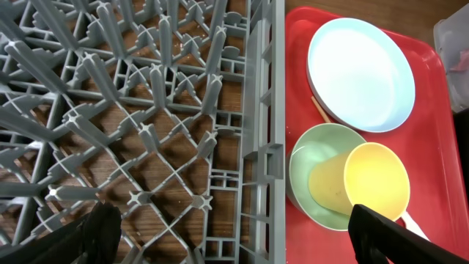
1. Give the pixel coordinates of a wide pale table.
not in the image
2. Which direction, left or right, aligns the end effector with the plate at (360, 73)?
right
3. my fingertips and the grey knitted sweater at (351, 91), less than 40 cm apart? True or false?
not in view
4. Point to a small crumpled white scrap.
no small crumpled white scrap in this image
5. How far forward is the yellow cup, measured from the fingertips along where the gripper points? [centimetres]
13.5 cm
